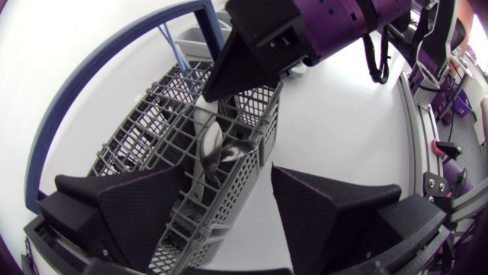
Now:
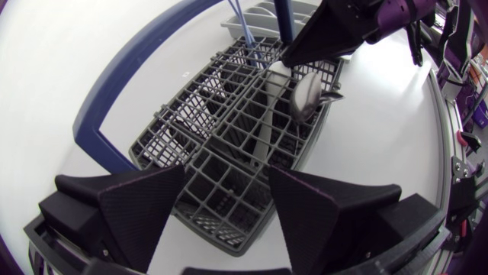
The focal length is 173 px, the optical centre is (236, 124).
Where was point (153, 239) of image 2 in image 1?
on the gripper
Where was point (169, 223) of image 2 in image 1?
hidden
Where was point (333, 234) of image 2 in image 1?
on the gripper
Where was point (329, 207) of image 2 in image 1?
on the gripper
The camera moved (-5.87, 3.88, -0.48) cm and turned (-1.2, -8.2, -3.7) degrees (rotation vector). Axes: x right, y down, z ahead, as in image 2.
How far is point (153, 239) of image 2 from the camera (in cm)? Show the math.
Same point in image 1: it moves with the camera, so can't triangulate
Depth ≈ 6.2 cm
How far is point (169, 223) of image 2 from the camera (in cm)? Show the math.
Same point in image 1: hidden, so can't triangulate
Depth ≈ 21.6 cm
